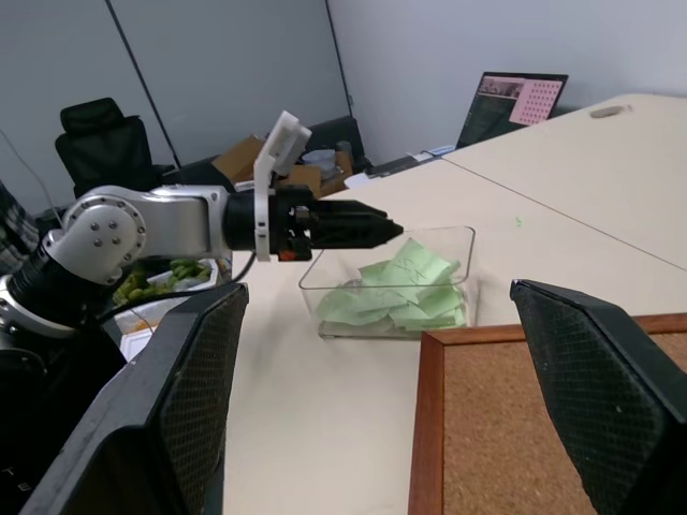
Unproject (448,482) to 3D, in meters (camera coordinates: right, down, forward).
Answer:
(0.060, 0.121, 0.226)

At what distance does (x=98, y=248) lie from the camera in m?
0.30

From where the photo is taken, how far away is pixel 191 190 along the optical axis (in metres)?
0.33

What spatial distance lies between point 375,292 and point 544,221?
0.748 feet

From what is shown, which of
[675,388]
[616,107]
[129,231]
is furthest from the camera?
[616,107]

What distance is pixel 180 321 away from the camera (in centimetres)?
7.5

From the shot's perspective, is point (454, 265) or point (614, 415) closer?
point (614, 415)

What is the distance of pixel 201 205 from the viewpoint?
1.074ft

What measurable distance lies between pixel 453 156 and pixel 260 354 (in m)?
0.54

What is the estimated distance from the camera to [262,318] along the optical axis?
1.429ft

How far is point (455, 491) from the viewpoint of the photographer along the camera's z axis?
0.724ft

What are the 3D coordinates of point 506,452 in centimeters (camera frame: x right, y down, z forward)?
(9.4, 10.8, 23.2)

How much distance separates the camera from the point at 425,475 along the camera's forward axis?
0.23 metres

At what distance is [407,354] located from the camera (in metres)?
0.33

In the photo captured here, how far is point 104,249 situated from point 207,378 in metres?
0.28

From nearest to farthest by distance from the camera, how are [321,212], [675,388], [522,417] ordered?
[675,388] < [522,417] < [321,212]

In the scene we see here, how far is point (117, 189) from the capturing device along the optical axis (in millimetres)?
311

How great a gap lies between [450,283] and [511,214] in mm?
193

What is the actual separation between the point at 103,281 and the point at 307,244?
0.519 ft

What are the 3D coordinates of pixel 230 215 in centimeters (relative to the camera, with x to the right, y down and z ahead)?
(-8.5, -3.4, 33.6)

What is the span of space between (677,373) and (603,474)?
21 mm

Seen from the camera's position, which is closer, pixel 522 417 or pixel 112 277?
pixel 522 417

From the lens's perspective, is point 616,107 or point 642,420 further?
point 616,107
